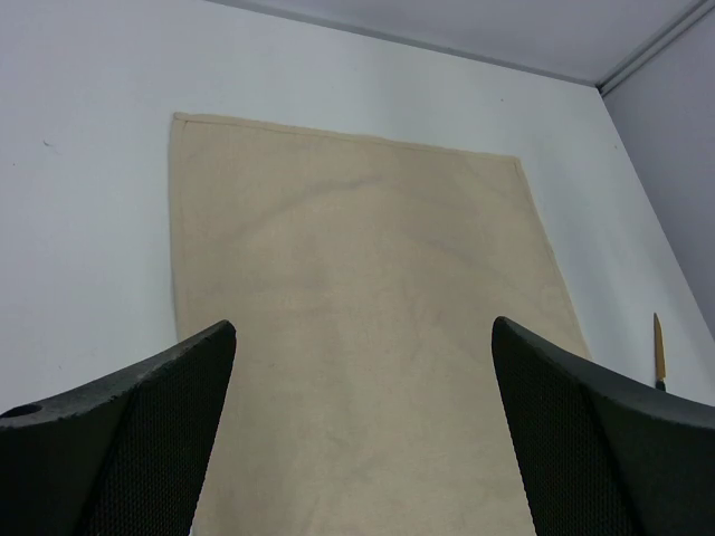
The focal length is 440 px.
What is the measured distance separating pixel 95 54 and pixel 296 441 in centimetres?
44.4

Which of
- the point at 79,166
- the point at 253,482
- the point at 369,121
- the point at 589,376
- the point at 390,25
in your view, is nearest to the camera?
the point at 589,376

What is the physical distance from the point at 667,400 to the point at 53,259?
1.403ft

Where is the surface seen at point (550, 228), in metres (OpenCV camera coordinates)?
(0.277, -0.062, 0.647)

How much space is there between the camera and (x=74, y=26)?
45.6 centimetres

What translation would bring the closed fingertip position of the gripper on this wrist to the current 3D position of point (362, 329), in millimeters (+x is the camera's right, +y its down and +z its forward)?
(1, 44, 309)

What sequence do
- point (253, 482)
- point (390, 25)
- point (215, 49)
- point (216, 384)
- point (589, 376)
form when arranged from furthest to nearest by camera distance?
point (390, 25)
point (215, 49)
point (253, 482)
point (216, 384)
point (589, 376)

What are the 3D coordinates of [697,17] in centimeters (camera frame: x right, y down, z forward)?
(59.0, -44.7, 76.7)

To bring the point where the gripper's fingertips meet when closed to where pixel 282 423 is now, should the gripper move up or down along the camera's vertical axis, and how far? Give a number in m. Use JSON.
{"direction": "down", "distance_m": 0.119}

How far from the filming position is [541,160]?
70.5 cm

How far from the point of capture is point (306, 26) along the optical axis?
1.962 feet

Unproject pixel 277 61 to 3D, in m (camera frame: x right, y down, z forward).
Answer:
(-0.109, -0.264, 0.552)

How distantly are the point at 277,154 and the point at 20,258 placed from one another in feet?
0.860

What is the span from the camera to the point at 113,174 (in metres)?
0.412

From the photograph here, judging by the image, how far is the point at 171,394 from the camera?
101 millimetres

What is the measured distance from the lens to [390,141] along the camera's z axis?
577mm

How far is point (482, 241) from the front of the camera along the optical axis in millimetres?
576

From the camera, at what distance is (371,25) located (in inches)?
25.82

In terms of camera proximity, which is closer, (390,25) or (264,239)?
(264,239)

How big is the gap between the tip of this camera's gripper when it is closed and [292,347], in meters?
0.284

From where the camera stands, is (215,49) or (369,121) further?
(369,121)

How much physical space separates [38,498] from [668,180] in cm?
100.9

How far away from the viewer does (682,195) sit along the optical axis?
0.807 meters

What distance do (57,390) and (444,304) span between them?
14.88 inches

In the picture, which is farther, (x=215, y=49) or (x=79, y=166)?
(x=215, y=49)

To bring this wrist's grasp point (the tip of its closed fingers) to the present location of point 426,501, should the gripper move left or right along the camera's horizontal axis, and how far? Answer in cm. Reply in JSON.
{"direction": "right", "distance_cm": 6.2}

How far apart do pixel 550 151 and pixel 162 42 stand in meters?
0.591
